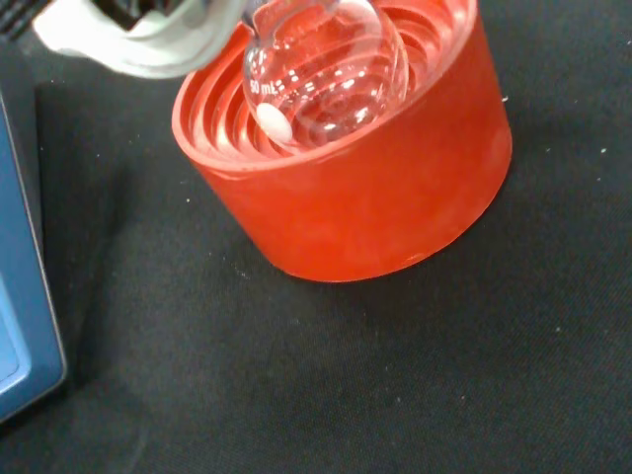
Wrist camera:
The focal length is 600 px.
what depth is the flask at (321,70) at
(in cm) Roughly 16.7 centimetres.
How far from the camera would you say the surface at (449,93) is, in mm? 149 millimetres, roughly.
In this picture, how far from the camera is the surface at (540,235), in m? The surface at (540,235) sits about 0.167 metres away.
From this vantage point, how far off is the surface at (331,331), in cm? I'd say 17.5 centimetres.
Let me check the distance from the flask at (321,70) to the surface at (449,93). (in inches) Close to 1.5 inches.
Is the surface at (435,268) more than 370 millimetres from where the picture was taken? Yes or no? no
